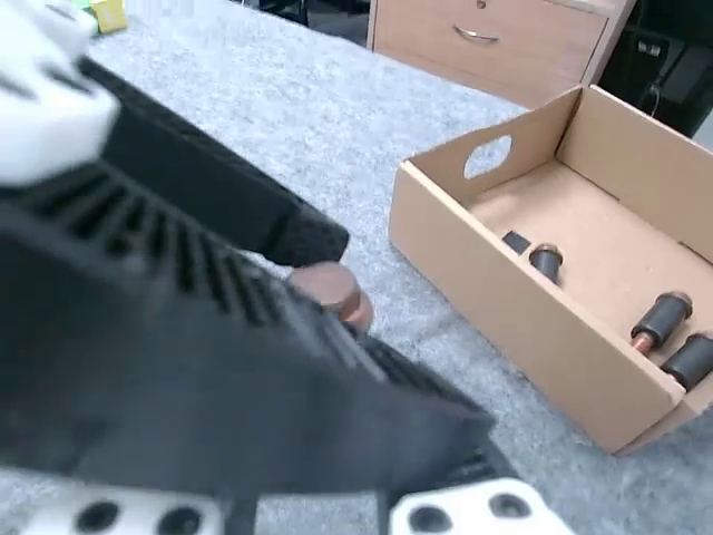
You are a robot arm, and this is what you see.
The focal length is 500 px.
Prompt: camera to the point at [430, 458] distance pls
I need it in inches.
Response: 3.3 in.

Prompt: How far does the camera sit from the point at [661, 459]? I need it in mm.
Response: 254 mm.

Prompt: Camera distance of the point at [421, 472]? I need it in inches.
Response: 3.3 in.

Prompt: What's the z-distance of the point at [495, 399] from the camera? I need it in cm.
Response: 27.0 cm.

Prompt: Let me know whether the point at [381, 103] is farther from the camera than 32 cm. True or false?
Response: True.

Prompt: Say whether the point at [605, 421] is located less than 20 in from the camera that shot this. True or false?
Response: True.

